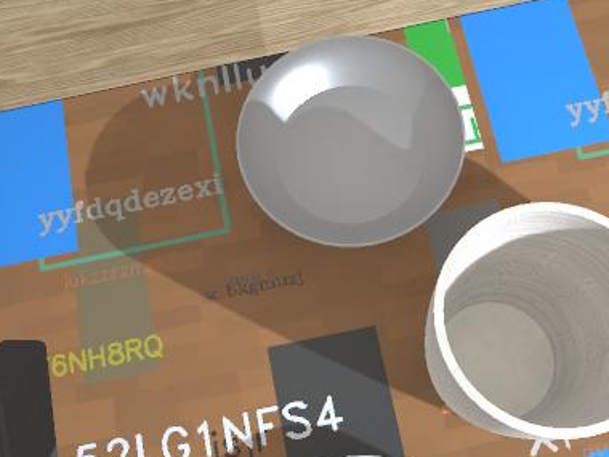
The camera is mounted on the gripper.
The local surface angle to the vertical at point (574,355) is 7°.
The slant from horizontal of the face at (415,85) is 46°.
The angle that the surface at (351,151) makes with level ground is 0°.
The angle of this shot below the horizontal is 73°.
